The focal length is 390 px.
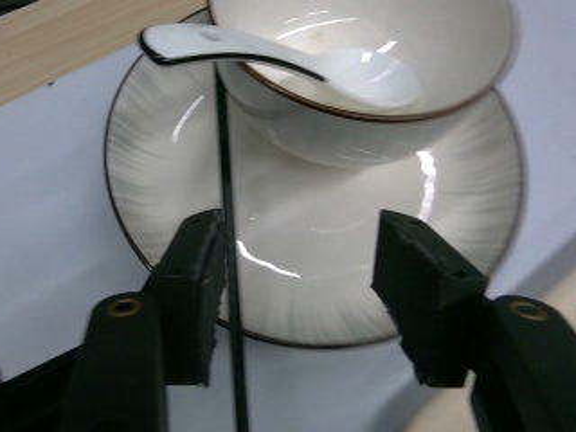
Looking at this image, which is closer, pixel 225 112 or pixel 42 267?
pixel 42 267

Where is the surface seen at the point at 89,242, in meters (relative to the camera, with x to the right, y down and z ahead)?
(-0.093, 0.012, 0.177)

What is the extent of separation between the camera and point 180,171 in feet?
0.607

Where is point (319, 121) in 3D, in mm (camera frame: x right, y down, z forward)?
(10, -31, 128)

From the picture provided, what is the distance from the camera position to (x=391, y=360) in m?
0.168

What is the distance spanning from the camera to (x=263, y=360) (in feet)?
0.538

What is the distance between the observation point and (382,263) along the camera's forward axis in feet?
0.336

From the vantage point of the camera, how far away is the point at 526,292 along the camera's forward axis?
182 millimetres

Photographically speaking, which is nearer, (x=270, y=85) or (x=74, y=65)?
(x=270, y=85)

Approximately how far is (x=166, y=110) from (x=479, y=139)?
0.499 ft

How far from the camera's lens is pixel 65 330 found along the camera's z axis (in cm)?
16.1

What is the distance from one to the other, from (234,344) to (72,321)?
2.79 inches

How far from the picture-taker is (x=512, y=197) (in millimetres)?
169

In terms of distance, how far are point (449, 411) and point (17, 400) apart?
0.514 feet

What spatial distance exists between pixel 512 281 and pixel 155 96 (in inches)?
7.51

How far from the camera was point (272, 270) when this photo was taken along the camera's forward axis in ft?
0.556

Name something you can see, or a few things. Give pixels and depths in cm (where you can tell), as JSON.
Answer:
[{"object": "bowl", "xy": [459, 51], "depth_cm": 16.9}, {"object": "thin black chopstick", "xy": [229, 251]}, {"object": "spoon", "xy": [272, 56], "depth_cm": 13.2}]
